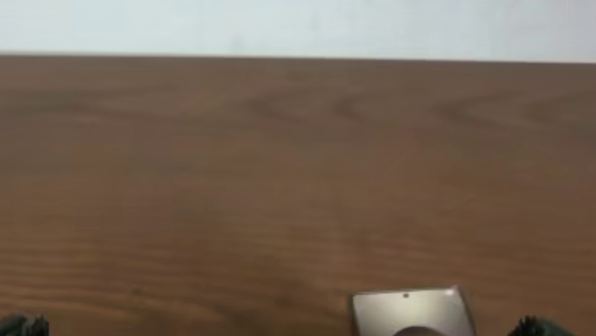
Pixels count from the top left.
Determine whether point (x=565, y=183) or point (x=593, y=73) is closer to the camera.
point (x=565, y=183)
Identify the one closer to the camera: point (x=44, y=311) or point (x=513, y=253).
point (x=44, y=311)
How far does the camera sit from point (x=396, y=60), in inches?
23.9 inches
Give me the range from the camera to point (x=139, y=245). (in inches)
15.2 inches
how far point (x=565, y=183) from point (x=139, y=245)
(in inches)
14.2 inches
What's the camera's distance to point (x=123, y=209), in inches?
16.3 inches
